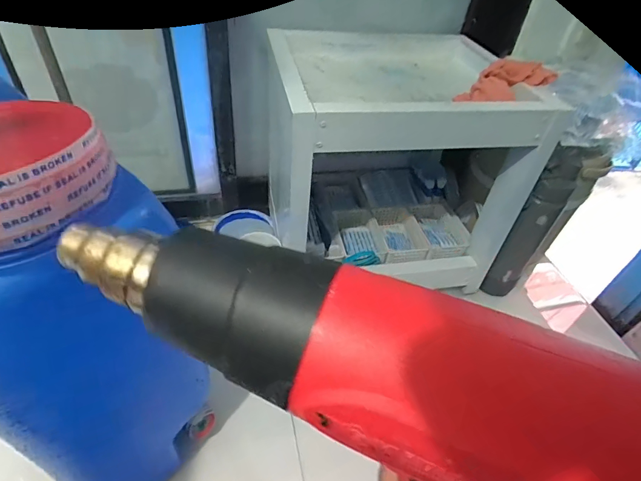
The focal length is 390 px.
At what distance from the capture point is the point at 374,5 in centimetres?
71.0

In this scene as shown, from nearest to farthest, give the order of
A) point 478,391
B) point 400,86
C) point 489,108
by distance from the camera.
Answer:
point 478,391
point 489,108
point 400,86

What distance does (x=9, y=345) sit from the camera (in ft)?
0.789

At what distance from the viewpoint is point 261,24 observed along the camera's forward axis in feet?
2.185

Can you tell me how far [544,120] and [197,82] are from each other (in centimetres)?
51.2

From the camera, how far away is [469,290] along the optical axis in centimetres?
71.7

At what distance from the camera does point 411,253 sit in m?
0.676

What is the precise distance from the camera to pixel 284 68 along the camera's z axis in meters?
0.506

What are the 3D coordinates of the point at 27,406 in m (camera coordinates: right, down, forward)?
(-0.202, 0.115, 0.271)

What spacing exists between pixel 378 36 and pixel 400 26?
0.049 meters

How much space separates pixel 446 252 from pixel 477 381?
57.0 cm

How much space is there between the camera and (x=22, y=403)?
0.877 ft

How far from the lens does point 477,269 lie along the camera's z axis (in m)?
0.696

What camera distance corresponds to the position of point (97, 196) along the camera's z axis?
23.0 centimetres

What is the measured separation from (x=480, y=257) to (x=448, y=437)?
24.13 inches

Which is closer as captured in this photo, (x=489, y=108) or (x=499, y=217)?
(x=489, y=108)

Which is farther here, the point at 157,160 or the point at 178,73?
the point at 157,160

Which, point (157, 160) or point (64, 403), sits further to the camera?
point (157, 160)

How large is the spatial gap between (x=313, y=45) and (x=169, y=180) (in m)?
0.360

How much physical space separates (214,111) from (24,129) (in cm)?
46.7

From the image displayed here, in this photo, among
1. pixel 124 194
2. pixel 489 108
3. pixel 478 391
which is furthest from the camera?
pixel 489 108

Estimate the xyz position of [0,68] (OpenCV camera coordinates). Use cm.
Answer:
(-45.6, -24.5, 56.0)

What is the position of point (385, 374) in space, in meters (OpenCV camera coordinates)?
(0.023, 0.048, 0.141)
